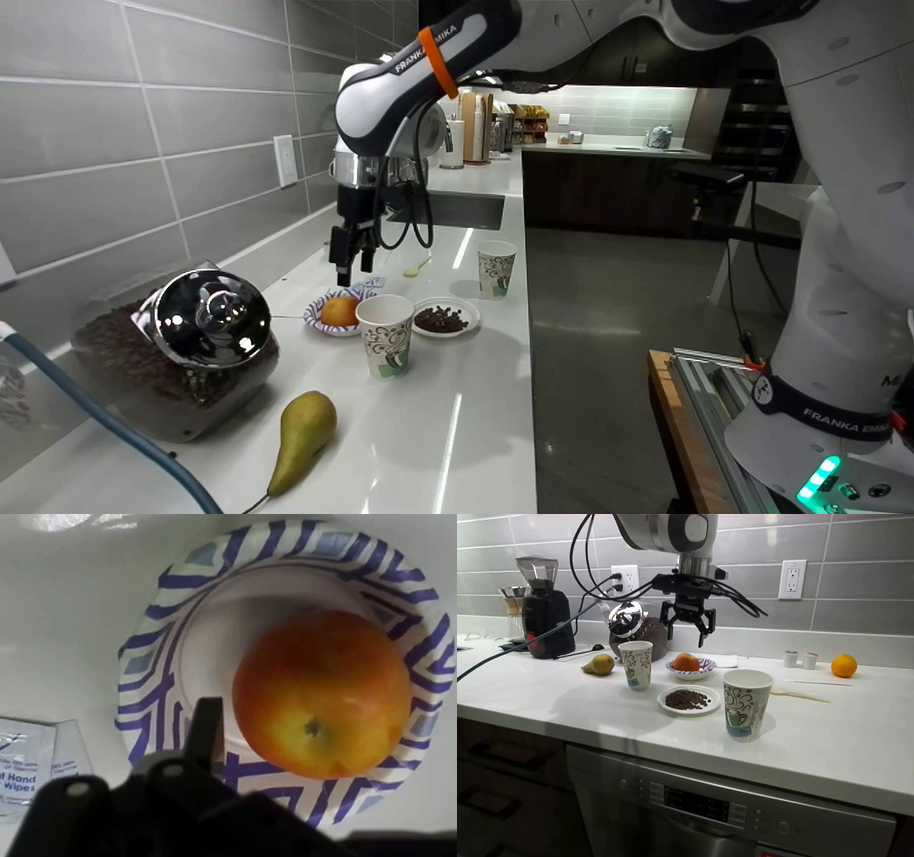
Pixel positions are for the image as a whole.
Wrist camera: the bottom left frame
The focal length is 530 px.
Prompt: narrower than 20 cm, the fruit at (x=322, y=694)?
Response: Yes.

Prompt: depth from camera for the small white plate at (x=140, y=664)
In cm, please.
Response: 20.4 cm.

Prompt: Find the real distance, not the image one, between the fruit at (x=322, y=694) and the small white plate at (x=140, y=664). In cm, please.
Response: 7.1 cm.

